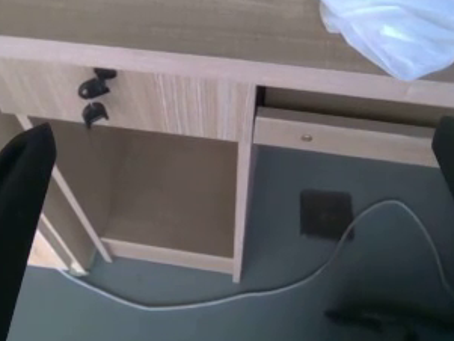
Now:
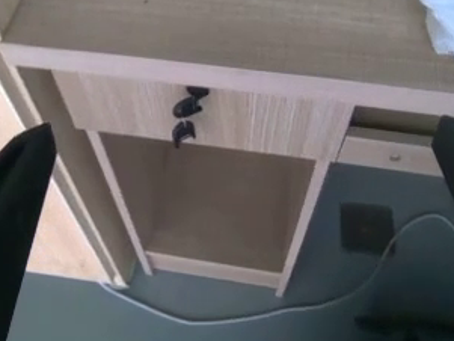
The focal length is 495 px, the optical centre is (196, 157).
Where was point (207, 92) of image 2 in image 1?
[114, 74]
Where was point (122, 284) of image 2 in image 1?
[82, 271]
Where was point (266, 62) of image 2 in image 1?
[160, 42]
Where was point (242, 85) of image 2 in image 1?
[140, 65]
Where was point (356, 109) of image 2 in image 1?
[259, 89]
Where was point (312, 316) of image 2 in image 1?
[269, 301]
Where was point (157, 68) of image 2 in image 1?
[58, 50]
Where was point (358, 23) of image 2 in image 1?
[255, 4]
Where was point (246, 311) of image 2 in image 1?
[203, 297]
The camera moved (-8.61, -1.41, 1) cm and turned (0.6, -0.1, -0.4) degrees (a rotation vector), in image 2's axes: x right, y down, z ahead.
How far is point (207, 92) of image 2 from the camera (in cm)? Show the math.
Match in image 1: (114, 74)
Lens distortion: small
With the camera's turn undone = (114, 74) rotated by (-0.6, 0.1, 0.4) degrees = (116, 79)
Parallax in x = 116 - 207 = -91 px
Pixels from centre = 116 - 196 = -80 px
Depth = (focal length * move right - pixels from centre * move ahead) / parallax = (495 * (-8.61) - (-80) * 1) / (-91) = (-4261.95 - (-80)) / (-91) = -4181.95 / (-91) = 46.0 cm
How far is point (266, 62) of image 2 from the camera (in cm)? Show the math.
Match in image 1: (160, 42)
Lens distortion: small
With the camera's turn undone = (160, 42) rotated by (-0.6, 0.1, 0.4) degrees = (162, 47)
Parallax in x = 162 - 266 = -104 px
Pixels from centre = 162 - 196 = -34 px
Depth = (focal length * move right - pixels from centre * move ahead) / parallax = (495 * (-8.61) - (-34) * 1) / (-104) = (-4261.95 - (-34)) / (-104) = -4227.95 / (-104) = 40.7 cm
